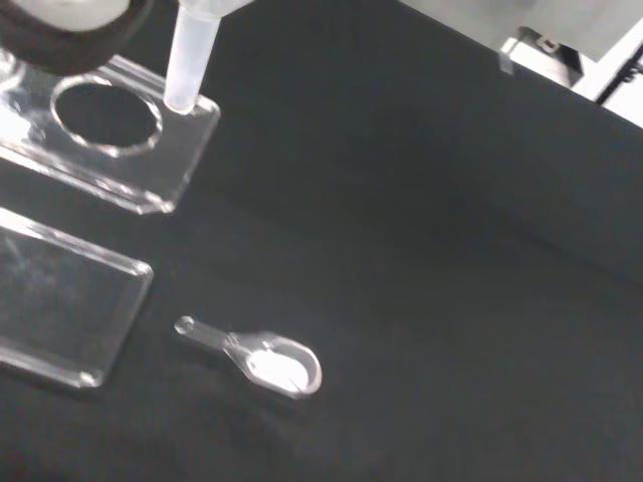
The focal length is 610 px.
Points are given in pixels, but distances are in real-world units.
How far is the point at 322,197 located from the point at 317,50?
0.213m

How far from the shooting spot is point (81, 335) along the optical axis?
0.396m

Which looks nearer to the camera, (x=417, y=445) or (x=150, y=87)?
(x=417, y=445)

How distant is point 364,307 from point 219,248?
128 millimetres

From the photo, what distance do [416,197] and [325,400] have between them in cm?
25.1

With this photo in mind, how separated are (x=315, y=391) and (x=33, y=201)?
0.791ft

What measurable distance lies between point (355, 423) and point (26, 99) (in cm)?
35.2

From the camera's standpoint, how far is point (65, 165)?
1.522ft

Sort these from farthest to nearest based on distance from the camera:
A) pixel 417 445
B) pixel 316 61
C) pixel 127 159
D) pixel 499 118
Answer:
pixel 499 118, pixel 316 61, pixel 127 159, pixel 417 445

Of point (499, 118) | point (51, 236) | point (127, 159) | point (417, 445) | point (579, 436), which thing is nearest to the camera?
point (51, 236)

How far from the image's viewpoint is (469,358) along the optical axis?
1.716 feet

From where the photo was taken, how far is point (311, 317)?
0.479m

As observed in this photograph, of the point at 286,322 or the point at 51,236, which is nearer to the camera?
the point at 51,236

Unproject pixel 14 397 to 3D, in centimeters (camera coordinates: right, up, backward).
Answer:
(-18.0, -9.1, -36.1)

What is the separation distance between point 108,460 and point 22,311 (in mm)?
108

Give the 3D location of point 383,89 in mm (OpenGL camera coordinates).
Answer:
(66, 172, -694)

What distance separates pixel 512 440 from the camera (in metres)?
0.494

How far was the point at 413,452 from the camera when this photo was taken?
450 millimetres

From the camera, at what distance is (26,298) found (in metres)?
0.395

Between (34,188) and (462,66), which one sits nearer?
(34,188)

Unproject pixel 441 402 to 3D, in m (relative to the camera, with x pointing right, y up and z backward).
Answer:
(0.092, -0.127, -0.486)

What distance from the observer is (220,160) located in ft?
1.746

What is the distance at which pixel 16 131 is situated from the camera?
0.462 meters
